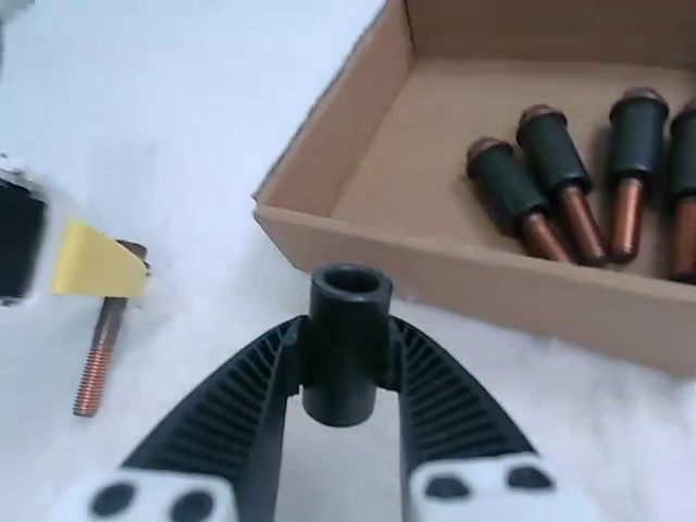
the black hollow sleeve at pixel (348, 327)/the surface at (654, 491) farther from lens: surface at (654, 491)
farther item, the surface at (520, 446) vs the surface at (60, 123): surface at (60, 123)
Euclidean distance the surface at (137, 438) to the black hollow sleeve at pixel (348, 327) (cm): 13.2
